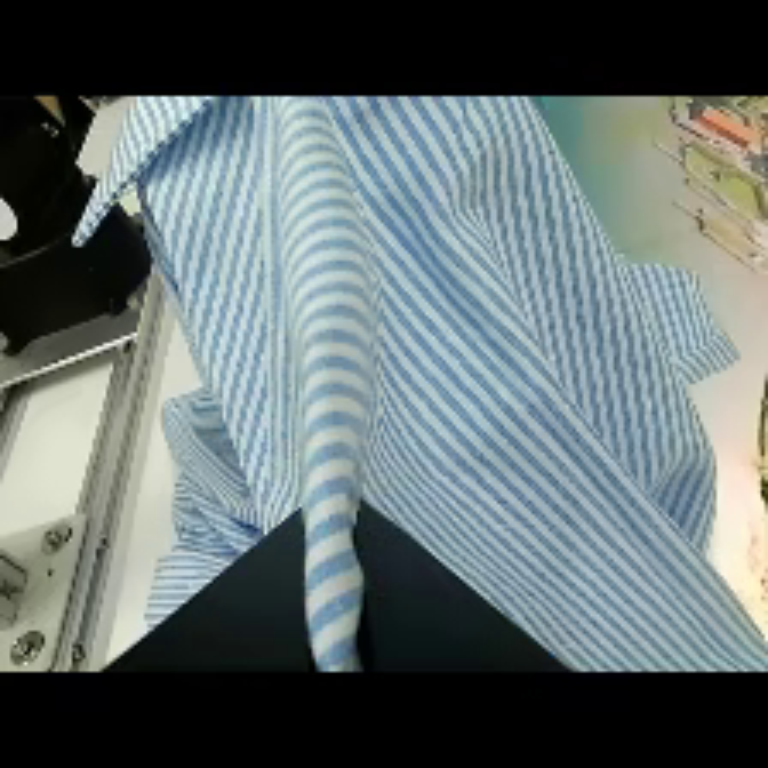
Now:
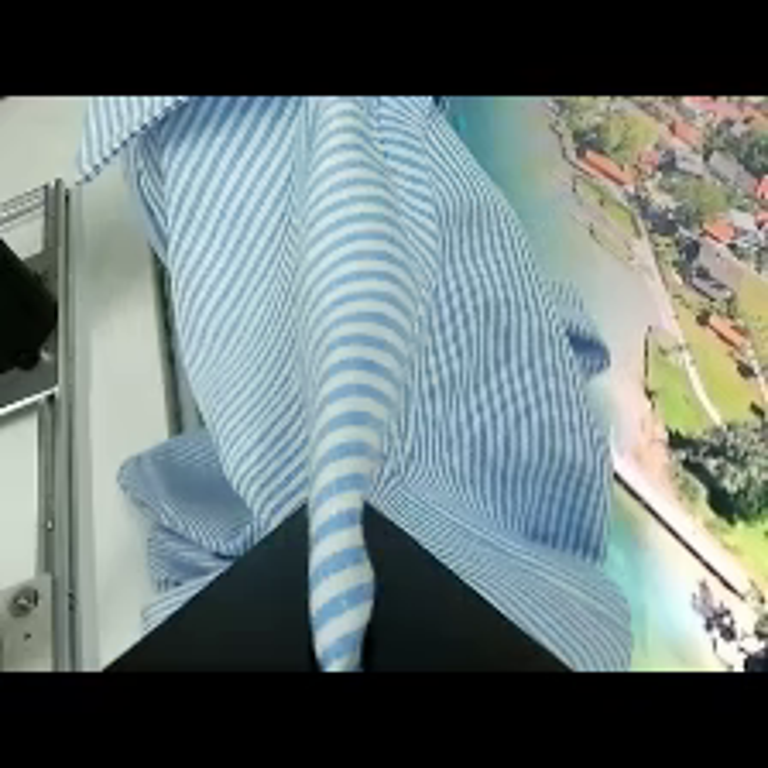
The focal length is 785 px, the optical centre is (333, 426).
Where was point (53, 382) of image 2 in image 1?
[132, 328]
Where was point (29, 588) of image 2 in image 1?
[65, 525]
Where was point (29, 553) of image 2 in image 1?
[76, 493]
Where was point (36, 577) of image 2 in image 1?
[74, 515]
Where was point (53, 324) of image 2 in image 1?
[145, 274]
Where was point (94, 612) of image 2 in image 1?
[120, 557]
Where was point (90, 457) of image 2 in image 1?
[152, 404]
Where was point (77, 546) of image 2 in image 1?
[119, 490]
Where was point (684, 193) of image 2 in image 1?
out of view
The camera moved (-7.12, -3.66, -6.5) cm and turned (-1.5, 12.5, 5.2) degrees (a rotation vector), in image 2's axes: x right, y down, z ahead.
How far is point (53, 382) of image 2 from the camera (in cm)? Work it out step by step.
In image 1: (132, 328)
Lens distortion: small
With the camera's turn undone = (132, 328) rotated by (1.5, -12.5, -5.2) degrees = (-76, 326)
Parallax in x = -76 - 53 = -129 px
Pixels from centre = -76 - 333 = -409 px
Depth = (focal length * move right - pixels from centre * move ahead) / parallax = (785 * (-7.12) - (-409) * (-6.5)) / (-129) = (-5589.2 - 2658.5) / (-129) = -8247.7 / (-129) = 63.9 cm
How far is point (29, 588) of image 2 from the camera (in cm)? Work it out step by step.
In image 1: (65, 525)
Lens distortion: small
With the camera's turn undone = (65, 525) rotated by (1.5, -12.5, -5.2) degrees = (-133, 548)
Parallax in x = -133 - 29 = -162 px
Pixels from centre = -133 - 333 = -466 px
Depth = (focal length * move right - pixels from centre * move ahead) / parallax = (785 * (-7.12) - (-466) * (-6.5)) / (-162) = (-5589.2 - 3029) / (-162) = -8618.2 / (-162) = 53.2 cm
